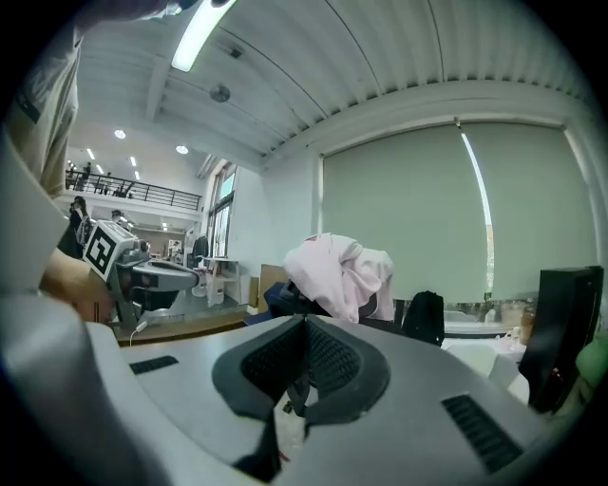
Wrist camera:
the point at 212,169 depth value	5.39 meters.
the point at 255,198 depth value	2.64 meters.
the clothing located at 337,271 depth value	0.28 meters.
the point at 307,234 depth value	1.72 meters.
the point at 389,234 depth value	1.33 meters.
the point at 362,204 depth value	1.53 meters.
